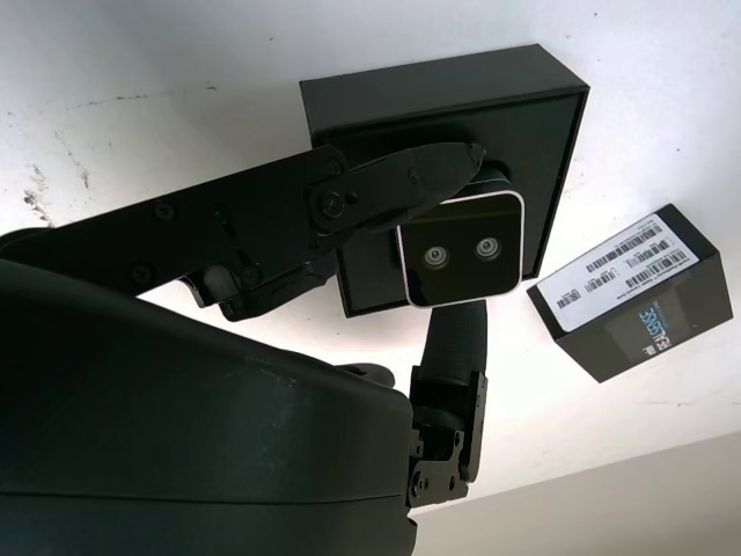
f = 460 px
(1) After a vertical flip of this frame, where would the black box near column 646, row 290 appear: left or right?
Solution: Right
(2) To blur out the black box near column 646, row 290 for privacy, which half of the image can stay sharp, left or right?
Solution: Left
